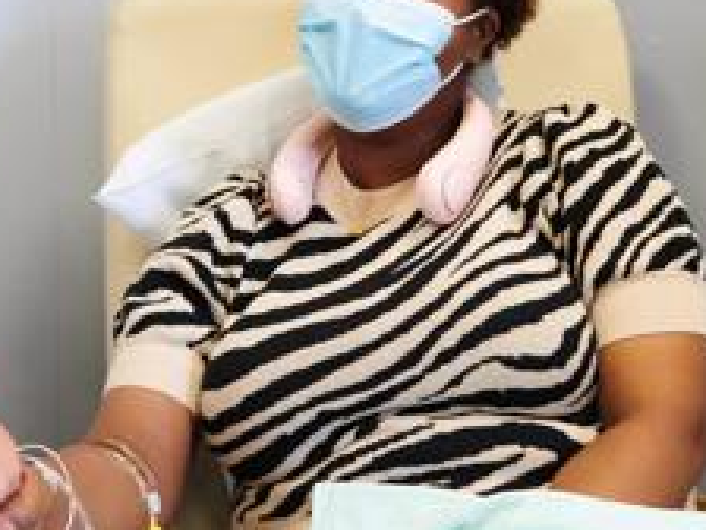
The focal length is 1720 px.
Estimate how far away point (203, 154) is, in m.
1.867
